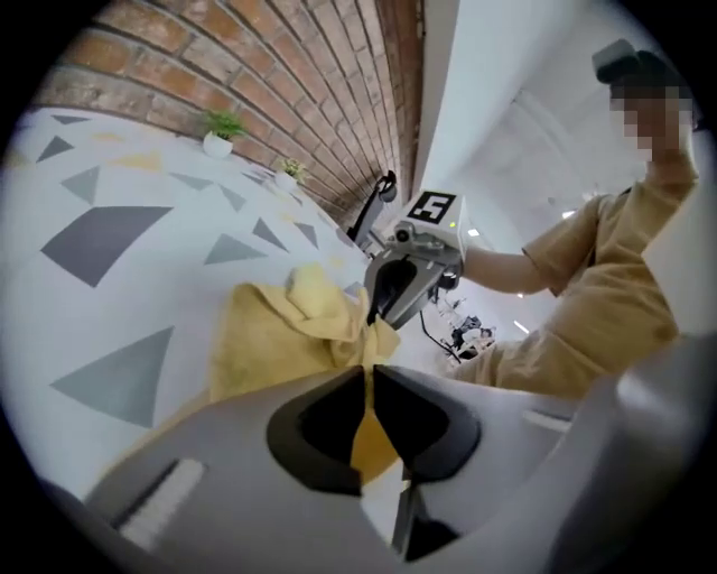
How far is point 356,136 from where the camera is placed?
1.822 ft

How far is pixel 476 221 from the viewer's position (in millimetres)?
2385

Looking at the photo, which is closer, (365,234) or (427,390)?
(427,390)

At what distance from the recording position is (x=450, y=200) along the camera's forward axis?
180mm

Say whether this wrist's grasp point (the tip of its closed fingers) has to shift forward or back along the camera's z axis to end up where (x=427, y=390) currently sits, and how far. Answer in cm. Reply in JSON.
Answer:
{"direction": "back", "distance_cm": 4.0}

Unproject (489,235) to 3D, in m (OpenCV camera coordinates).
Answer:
(2.156, -0.827, 2.359)

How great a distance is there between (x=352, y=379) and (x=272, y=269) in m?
0.14

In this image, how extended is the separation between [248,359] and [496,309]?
15.785ft

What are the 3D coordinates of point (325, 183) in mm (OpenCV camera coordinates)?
(-162, -475, 704)

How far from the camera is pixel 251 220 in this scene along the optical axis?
204mm

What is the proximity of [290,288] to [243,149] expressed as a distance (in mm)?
439

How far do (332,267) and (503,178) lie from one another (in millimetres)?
3422

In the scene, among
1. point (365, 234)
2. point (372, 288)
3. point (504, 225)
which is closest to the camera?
point (372, 288)

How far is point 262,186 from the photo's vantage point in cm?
31.2

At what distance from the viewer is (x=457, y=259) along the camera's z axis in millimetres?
181

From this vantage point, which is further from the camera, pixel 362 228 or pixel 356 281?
pixel 362 228

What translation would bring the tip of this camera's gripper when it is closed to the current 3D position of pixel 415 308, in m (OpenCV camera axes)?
(0.051, -0.028, 0.065)

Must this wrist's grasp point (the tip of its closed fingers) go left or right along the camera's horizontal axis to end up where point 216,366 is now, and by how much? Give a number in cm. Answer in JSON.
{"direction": "left", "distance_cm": 9.4}

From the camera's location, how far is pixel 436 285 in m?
0.19

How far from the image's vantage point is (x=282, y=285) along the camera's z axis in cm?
17.1

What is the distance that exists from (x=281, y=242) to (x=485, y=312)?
15.495 ft

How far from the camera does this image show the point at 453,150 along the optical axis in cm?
110.6

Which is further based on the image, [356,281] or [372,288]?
[356,281]

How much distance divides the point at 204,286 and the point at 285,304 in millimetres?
71

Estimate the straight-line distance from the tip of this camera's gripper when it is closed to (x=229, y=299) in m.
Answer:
0.12

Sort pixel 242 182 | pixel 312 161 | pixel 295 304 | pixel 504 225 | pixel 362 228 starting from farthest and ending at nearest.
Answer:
pixel 504 225
pixel 362 228
pixel 312 161
pixel 242 182
pixel 295 304

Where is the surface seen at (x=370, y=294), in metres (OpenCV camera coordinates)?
(0.012, 0.011, 0.195)
